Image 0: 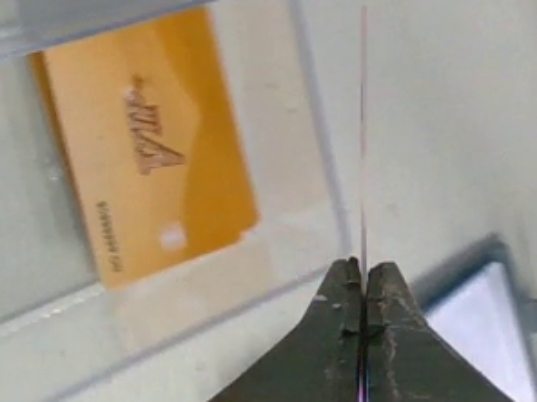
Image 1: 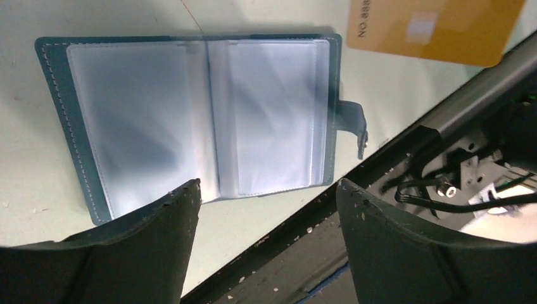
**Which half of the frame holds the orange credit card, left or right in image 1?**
right

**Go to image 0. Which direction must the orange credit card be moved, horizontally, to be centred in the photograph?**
right

